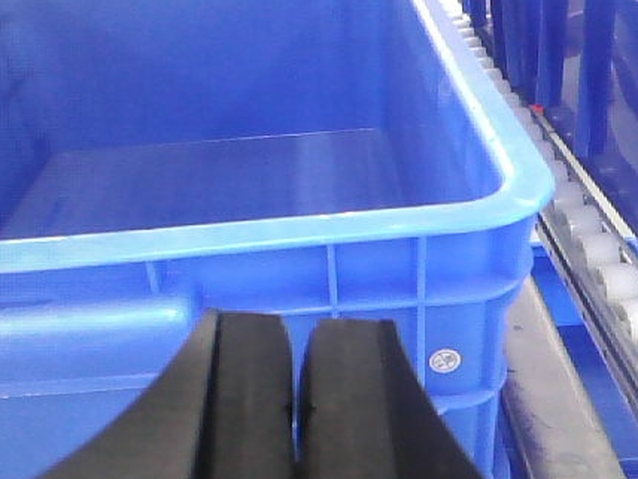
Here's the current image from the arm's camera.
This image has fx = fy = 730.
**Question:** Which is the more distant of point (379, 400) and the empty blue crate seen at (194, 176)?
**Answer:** The empty blue crate seen at (194, 176).

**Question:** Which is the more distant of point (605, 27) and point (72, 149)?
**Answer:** Point (72, 149).

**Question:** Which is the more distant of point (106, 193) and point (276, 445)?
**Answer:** Point (106, 193).

